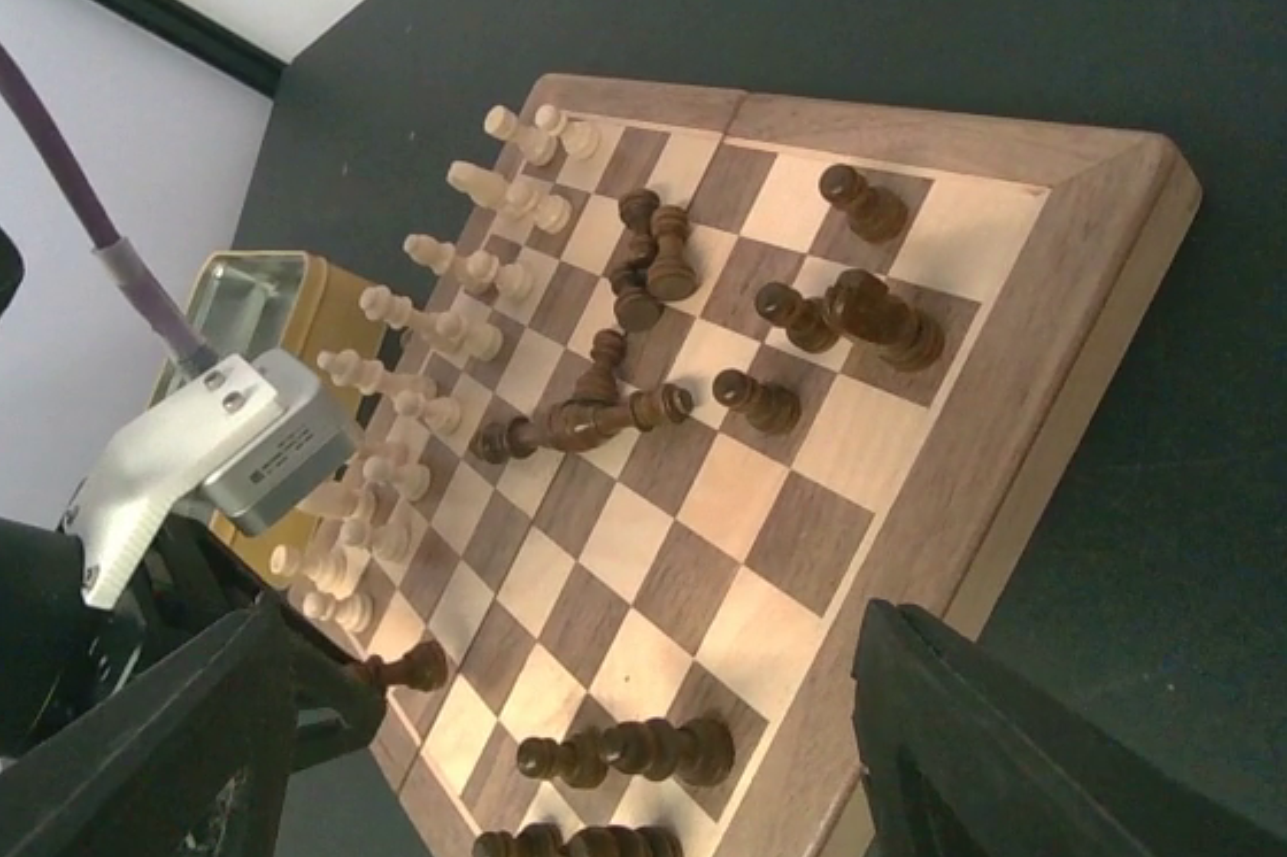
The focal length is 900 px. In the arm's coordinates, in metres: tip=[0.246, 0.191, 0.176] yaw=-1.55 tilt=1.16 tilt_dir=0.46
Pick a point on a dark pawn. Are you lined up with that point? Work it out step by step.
Dark pawn: pixel (874, 210)
Going straight down, the gripper lands at: (1110, 766)
Offset right in the picture ≈ -0.010 m
Offset up in the picture ≈ 0.141 m
Picture right, in the arm's axes = (cos(yaw), sin(yaw)) = (cos(-1.55), sin(-1.55)) = (0.021, -1.000)
Picture up, in the arm's axes = (-sin(yaw), cos(yaw)) = (1.000, 0.021)
Move = offset right × picture right + offset up × picture up = -0.010 × (0.021, -1.000) + 0.141 × (1.000, 0.021) = (0.141, 0.013) m
Goal = tip + move = (0.246, 0.191) + (0.141, 0.013) = (0.387, 0.204) m
Distance to move = √(0.141² + 0.013²) = 0.142 m
Lined up (within 0.02 m)? 0.142 ≥ 0.02, so no
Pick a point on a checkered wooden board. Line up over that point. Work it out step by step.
Checkered wooden board: pixel (676, 573)
Going straight down, the gripper lands at: (1110, 766)
Offset right in the picture ≈ -0.098 m
Offset up in the picture ≈ 0.059 m
Picture right, in the arm's axes = (cos(yaw), sin(yaw)) = (cos(-1.55), sin(-1.55)) = (0.021, -1.000)
Picture up, in the arm's axes = (-sin(yaw), cos(yaw)) = (1.000, 0.021)
Move = offset right × picture right + offset up × picture up = -0.098 × (0.021, -1.000) + 0.059 × (1.000, 0.021) = (0.057, 0.099) m
Goal = tip + move = (0.246, 0.191) + (0.057, 0.099) = (0.303, 0.290) m
Distance to move = √(0.057² + 0.099²) = 0.114 m
Lined up to begin with (within 0.02 m)? 0.114 ≥ 0.02, so no
